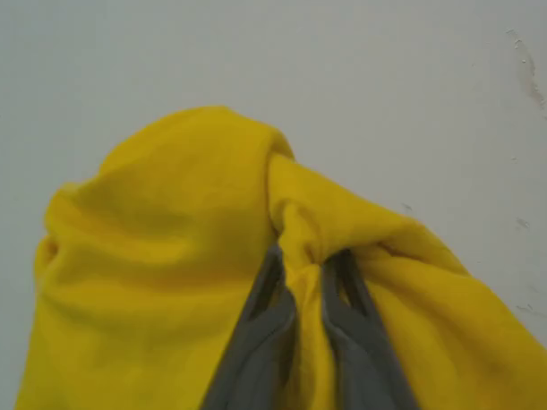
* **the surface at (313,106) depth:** 47.5 cm
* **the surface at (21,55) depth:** 52.5 cm
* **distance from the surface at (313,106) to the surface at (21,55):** 34.0 cm
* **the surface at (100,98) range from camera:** 51.2 cm
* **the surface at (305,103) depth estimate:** 47.7 cm
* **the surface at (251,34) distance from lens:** 48.5 cm
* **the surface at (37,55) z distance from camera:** 52.2 cm
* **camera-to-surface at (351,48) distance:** 46.8 cm
